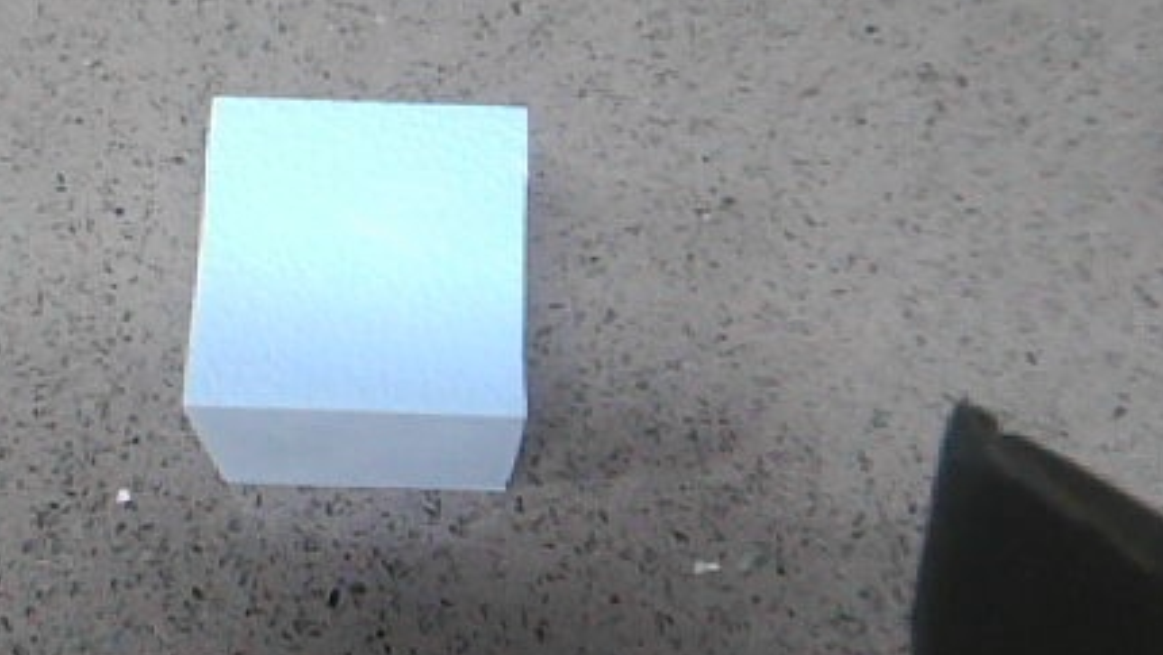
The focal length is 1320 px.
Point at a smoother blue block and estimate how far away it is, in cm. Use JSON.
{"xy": [361, 293], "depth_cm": 23.5}
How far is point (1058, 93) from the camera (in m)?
0.324
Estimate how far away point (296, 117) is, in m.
0.249
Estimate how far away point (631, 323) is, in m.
0.298
